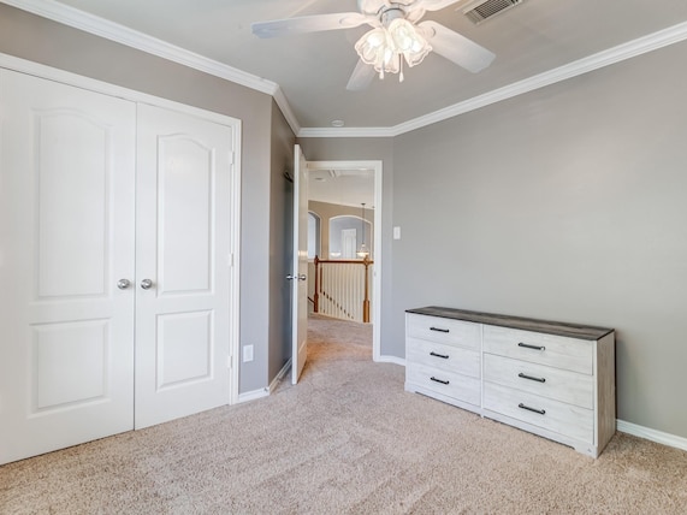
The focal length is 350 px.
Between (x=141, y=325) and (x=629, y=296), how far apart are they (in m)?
3.04

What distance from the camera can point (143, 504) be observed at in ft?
5.07

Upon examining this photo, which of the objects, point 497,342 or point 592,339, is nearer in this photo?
point 592,339

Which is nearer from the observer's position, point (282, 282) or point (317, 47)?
point (317, 47)

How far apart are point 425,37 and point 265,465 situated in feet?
7.21

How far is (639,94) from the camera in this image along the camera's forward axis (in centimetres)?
214

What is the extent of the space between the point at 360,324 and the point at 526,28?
4384 mm

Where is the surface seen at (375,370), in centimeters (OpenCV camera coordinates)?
(31, 108, 340)

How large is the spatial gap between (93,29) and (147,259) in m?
1.32

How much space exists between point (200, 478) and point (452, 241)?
2.49 meters

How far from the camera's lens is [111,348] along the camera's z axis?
6.93 feet

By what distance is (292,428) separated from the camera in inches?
87.5

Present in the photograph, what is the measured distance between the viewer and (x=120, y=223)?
2.13 m

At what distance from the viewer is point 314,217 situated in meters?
9.19

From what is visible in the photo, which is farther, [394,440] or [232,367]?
[232,367]

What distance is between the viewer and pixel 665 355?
2056 millimetres

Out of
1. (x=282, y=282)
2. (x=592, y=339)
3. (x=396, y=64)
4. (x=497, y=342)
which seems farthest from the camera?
(x=282, y=282)

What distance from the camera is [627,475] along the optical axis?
1.75 meters

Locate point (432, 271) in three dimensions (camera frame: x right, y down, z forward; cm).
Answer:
(83, 13, 328)

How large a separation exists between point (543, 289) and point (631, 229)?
0.64 m

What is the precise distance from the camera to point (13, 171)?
1.81 m

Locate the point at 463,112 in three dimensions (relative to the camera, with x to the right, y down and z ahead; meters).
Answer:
(1.03, -1.25, 3.03)

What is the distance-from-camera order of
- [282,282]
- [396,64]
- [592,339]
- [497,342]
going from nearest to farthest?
1. [396,64]
2. [592,339]
3. [497,342]
4. [282,282]
